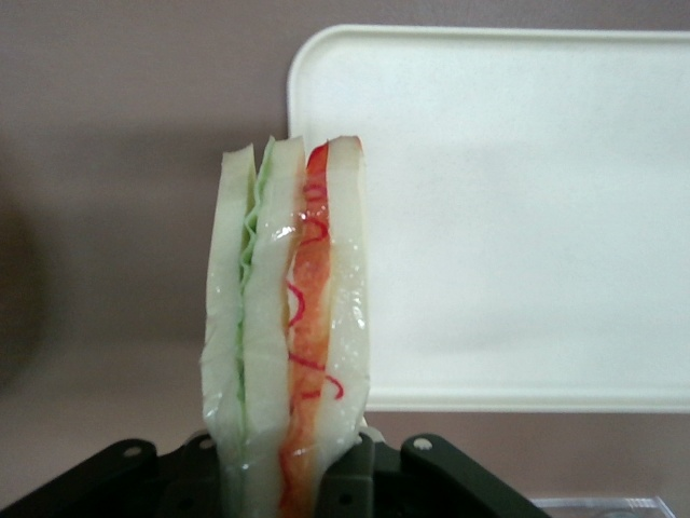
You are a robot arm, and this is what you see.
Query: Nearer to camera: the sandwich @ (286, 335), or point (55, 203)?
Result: the sandwich @ (286, 335)
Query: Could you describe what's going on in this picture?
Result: A black gripper is holding a wrapped sandwich, or a model of one, with white bread, a green leafy layer and a red-orange filling. A white tray with rounded corners and nothing visible on it lies on a grayish-brown surface. The edge of a clear plastic object shows at the bottom right.
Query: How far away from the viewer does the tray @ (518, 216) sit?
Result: Its depth is about 0.284 meters.
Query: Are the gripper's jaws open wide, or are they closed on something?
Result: The jaws are closed around an item they are holding.
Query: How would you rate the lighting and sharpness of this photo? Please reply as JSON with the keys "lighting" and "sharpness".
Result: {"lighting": "dim and soft", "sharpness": "slightly soft"}
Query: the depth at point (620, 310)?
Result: About 0.312 meters.
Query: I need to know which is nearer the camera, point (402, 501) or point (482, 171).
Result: Point (402, 501) is the nearer one.
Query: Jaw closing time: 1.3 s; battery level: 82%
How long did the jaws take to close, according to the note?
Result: 1.3 s
